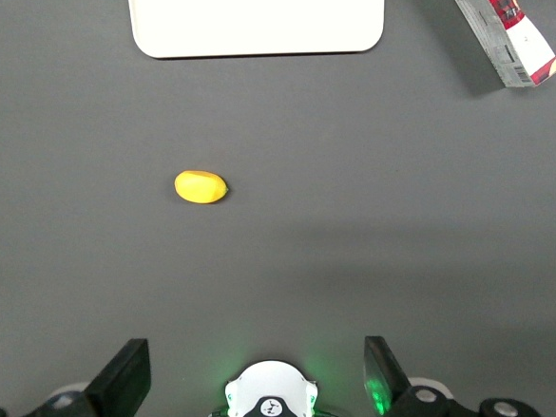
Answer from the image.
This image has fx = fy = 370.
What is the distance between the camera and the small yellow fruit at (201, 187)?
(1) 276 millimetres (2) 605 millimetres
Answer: (2)
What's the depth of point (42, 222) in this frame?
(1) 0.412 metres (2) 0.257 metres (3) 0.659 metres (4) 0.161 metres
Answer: (3)
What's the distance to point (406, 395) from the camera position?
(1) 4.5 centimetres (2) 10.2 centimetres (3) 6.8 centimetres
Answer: (2)
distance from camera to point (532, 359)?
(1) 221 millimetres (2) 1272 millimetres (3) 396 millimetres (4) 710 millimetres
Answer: (4)
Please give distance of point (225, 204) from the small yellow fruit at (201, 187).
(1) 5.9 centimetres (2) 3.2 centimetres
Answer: (1)
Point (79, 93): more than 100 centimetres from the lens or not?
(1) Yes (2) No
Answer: (2)
